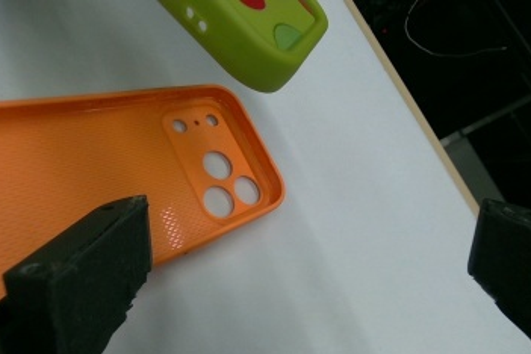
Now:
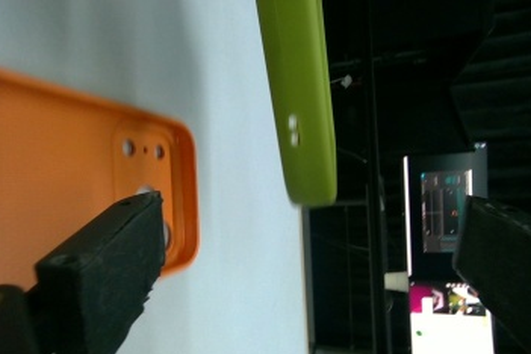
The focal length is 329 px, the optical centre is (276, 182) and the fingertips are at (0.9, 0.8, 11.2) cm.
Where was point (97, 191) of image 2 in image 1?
[165, 167]
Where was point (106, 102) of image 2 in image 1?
[136, 94]
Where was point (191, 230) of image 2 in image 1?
[273, 178]
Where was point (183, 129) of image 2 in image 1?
[222, 91]
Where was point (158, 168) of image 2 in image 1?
[217, 134]
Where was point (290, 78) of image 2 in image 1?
out of view
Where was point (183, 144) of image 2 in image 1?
[232, 107]
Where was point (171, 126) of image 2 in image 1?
[211, 94]
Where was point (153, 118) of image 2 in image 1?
[190, 93]
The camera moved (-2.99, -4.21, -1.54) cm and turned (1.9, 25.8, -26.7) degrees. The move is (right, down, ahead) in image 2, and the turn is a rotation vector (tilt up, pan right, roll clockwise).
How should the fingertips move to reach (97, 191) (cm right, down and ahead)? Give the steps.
Same point in image 1: (165, 167)
Lens distortion: small
Corrected for the turn = (165, 167) rotated by (-1.9, -25.8, 26.7) degrees = (-13, 71)
Disparity in y = 71 - 191 = -120 px
Pixels from centre = 71 - 182 = -111 px
Depth = (focal length * move down - pixels from centre * move ahead) / disparity = (329 * (-4.21) - (-111) * (-1.54)) / (-120) = (-1385.09 - 170.94) / (-120) = -1556.03 / (-120) = 13.0 cm
Right of the camera = (x - centre x) * depth / focal length = (97 - 276) * 13.0 / 329 = -7.1 cm
Down from the camera = (y - centre y) * depth / focal length = (191 - 182) * 13.0 / 329 = 0.4 cm
From the fingertips = (right, down, depth) - fingertips = (-7.1, 0.4, 13.0) - (0.9, 0.8, 11.2) = (-8.0, -0.4, 1.8) cm
Between the fingers? no
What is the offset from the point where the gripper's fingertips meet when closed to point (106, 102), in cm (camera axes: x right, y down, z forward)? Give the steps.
Same point in image 1: (136, 94)
Lens distortion: small
Corrected for the turn = (136, 94) rotated by (-1.9, -25.8, 26.7) degrees = (-6, -33)
Disparity in y = -33 - 102 = -135 px
Pixels from centre = -33 - 182 = -215 px
Depth = (focal length * move down - pixels from centre * move ahead) / disparity = (329 * (-4.21) - (-215) * (-1.54)) / (-135) = (-1385.09 - 331.1) / (-135) = -1716.19 / (-135) = 12.7 cm
Right of the camera = (x - centre x) * depth / focal length = (106 - 276) * 12.7 / 329 = -6.6 cm
Down from the camera = (y - centre y) * depth / focal length = (102 - 182) * 12.7 / 329 = -3.1 cm
From the fingertips = (right, down, depth) - fingertips = (-6.6, -3.1, 12.7) - (0.9, 0.8, 11.2) = (-7.5, -3.9, 1.5) cm
Between the fingers? no
